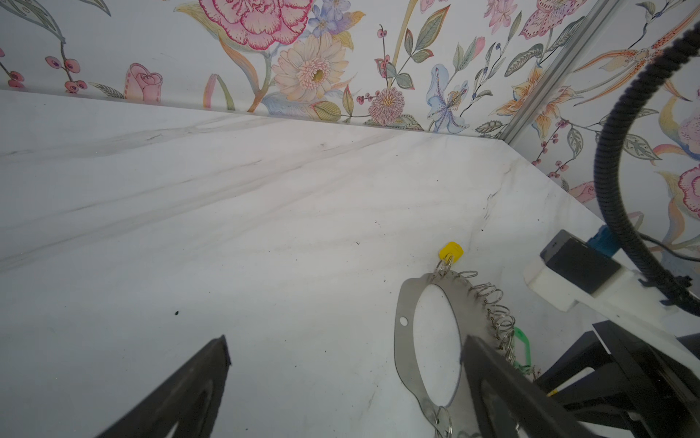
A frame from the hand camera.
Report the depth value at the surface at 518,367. I'd say 247 mm.
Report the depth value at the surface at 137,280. I'd say 203 mm.
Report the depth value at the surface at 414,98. I'd say 578 mm.
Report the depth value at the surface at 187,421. I'd say 78 mm.
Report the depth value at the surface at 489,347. I'd say 84 mm.
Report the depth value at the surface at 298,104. I'd say 491 mm.
